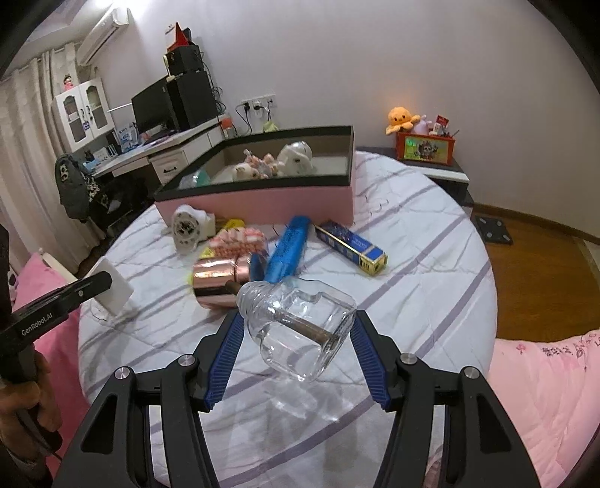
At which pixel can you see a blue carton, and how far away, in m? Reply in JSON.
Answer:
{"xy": [351, 248], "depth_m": 0.200}

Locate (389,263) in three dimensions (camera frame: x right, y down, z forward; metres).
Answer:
(0.083, 0.005, 0.194)

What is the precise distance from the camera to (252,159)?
0.328m

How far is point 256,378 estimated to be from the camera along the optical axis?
0.141 metres

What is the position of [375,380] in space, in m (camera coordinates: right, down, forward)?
(0.031, 0.047, 0.076)

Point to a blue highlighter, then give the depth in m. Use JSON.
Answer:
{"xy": [289, 252], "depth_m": 0.210}

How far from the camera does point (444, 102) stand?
89.2 cm

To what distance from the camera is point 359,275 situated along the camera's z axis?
191mm

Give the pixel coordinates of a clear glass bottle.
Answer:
[300, 330]

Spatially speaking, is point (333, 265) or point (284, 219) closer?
point (333, 265)

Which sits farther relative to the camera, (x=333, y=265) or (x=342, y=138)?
(x=342, y=138)

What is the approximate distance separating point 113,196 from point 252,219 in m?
1.899

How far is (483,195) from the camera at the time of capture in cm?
115.9

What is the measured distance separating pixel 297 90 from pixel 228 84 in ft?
1.576

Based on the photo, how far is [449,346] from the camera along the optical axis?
0.127m

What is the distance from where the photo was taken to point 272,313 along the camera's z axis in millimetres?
109

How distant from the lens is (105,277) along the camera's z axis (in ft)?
0.528

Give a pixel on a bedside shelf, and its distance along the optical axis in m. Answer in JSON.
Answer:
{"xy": [442, 172], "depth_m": 0.919}

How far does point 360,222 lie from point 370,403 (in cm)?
18.0

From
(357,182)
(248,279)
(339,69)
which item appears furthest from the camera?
(339,69)

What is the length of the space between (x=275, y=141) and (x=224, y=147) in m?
0.116
